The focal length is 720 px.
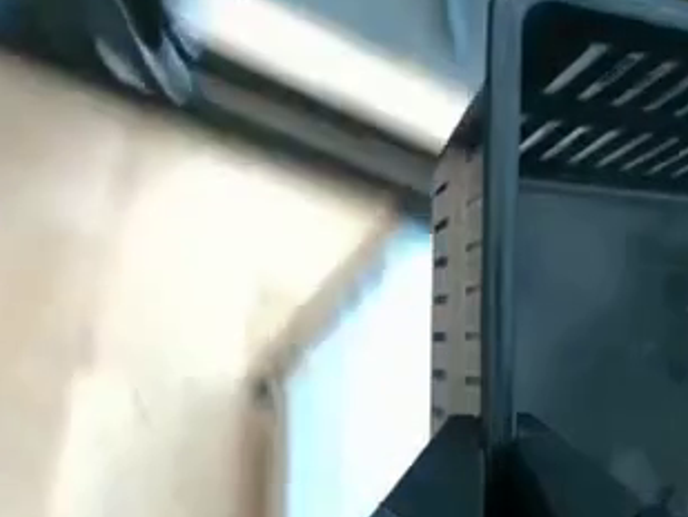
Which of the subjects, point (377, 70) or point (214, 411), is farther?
point (377, 70)

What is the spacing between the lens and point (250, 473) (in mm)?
412

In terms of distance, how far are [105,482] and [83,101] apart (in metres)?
0.249

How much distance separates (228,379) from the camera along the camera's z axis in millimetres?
435

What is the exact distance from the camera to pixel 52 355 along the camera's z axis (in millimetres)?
393

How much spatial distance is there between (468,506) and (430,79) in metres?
0.632

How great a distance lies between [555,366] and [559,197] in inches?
1.73

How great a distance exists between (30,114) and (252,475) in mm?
258

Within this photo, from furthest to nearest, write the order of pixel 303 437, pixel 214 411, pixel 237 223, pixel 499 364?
pixel 237 223
pixel 214 411
pixel 303 437
pixel 499 364

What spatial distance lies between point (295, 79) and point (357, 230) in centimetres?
12.3

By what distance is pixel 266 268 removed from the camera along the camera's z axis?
486 millimetres

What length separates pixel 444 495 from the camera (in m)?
0.073

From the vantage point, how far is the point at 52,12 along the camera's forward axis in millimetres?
469

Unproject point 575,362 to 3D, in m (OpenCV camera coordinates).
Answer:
(0.060, 0.027, 0.178)

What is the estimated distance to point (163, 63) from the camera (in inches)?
19.80

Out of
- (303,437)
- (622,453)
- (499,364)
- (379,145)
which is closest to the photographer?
(499,364)

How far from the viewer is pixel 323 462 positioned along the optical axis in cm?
34.3

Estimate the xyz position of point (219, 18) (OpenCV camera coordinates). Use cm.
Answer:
(-9.0, -17.6, 55.9)

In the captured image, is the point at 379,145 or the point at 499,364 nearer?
the point at 499,364

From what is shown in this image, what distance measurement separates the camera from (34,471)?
360 mm

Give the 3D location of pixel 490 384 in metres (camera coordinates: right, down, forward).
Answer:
(0.020, 0.017, 0.096)

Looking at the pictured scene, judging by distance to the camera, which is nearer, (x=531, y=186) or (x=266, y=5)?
(x=531, y=186)

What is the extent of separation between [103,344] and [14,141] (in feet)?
0.450
